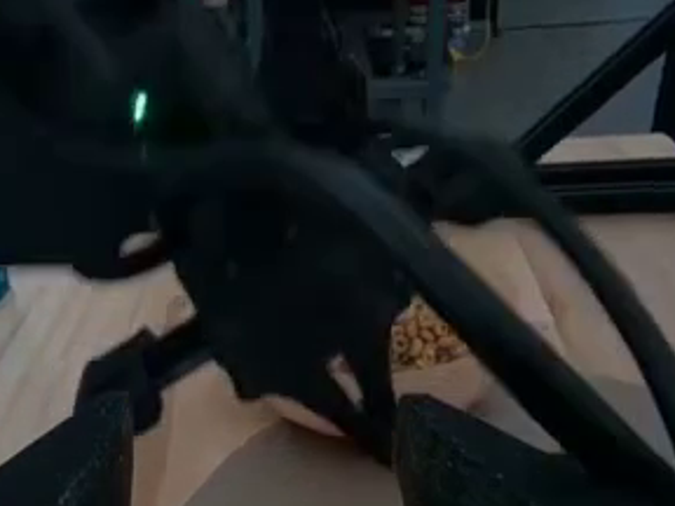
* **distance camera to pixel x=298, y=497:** 402 mm
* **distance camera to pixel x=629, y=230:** 678 mm
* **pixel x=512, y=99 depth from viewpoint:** 3609 mm
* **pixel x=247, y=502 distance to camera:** 400 mm
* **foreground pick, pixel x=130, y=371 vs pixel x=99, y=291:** pixel x=130, y=371
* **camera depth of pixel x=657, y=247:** 651 mm
